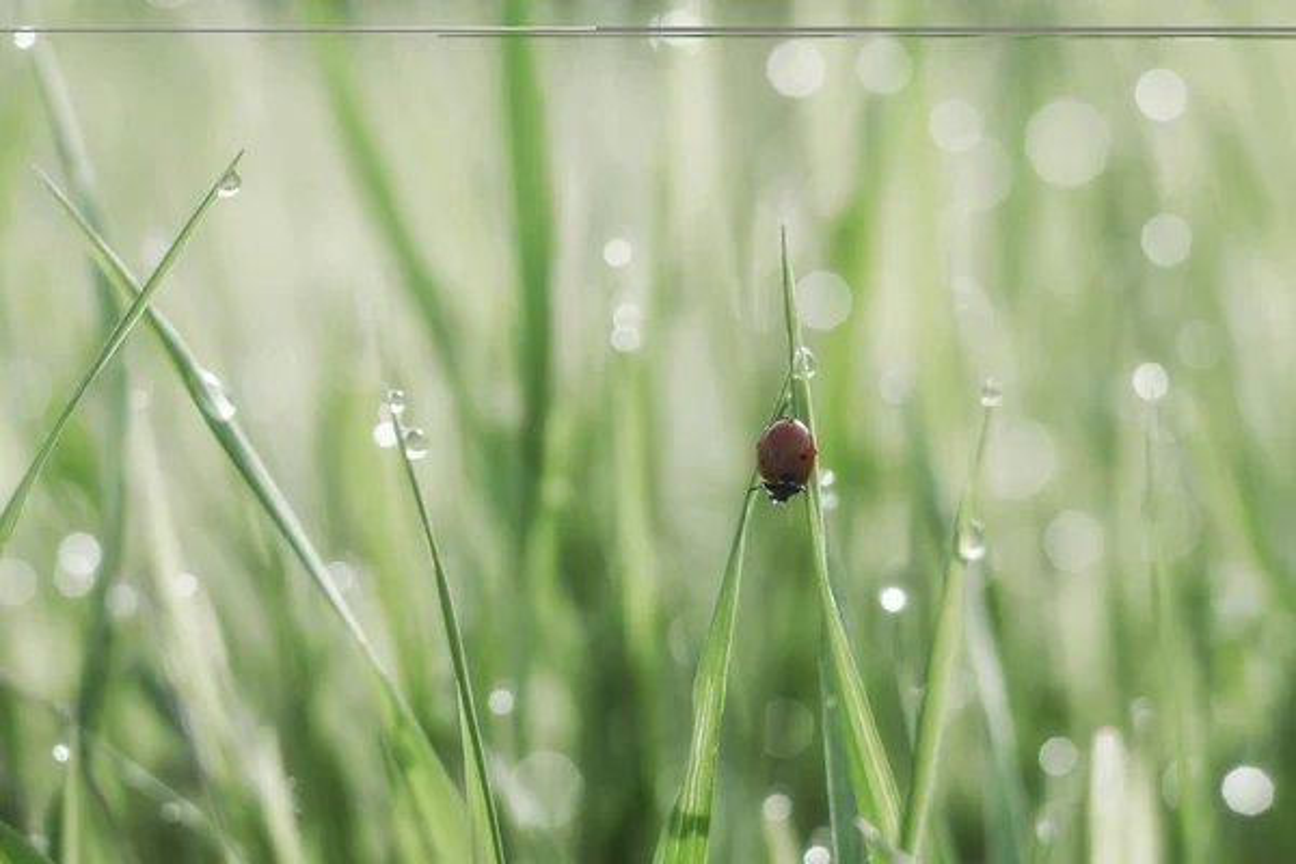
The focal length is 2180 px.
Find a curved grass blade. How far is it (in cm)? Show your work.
Location: (117, 402)
Opposite edges: (46, 39), (111, 817)
Apparent span = sqrt((111 - 46)^2 + (817 - 39)^2) = 781 px
True span ≈ 6.6 cm
Depth = focal length * true span / apparent span = 2180 * 6.6 / 781 = 18.4 cm
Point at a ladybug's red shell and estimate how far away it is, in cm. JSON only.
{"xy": [785, 459], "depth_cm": 16.6}
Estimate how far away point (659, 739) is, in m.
0.192
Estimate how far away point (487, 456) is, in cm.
21.0
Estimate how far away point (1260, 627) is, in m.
0.205
